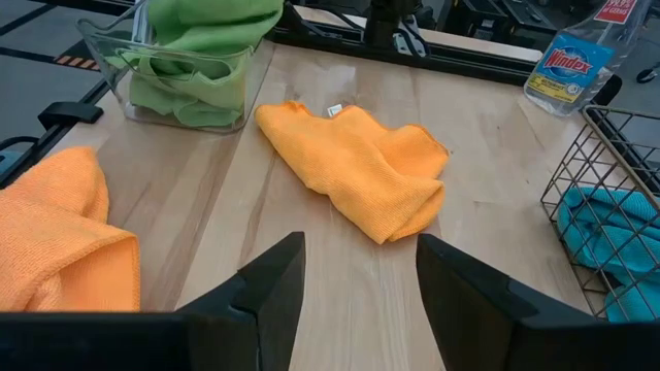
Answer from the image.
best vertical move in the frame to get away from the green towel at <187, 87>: down
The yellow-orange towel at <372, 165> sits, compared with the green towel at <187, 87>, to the right in the photo.
